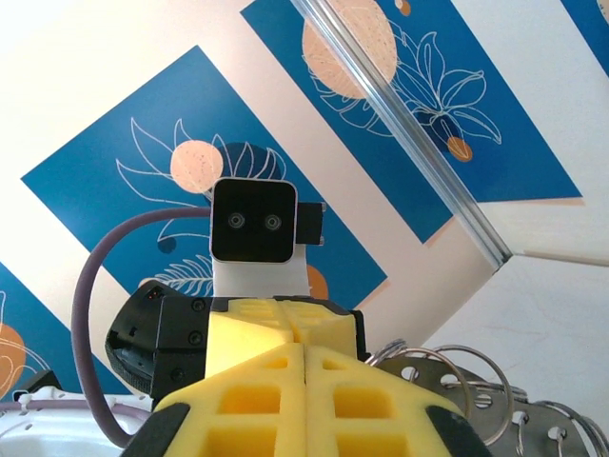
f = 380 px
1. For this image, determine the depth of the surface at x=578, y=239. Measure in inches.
24.8 in.
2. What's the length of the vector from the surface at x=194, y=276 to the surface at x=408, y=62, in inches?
22.3 in.
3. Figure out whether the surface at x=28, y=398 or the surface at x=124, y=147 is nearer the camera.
The surface at x=28, y=398.
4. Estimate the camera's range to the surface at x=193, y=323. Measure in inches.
6.7 in.
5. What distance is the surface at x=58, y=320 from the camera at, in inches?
27.2 in.
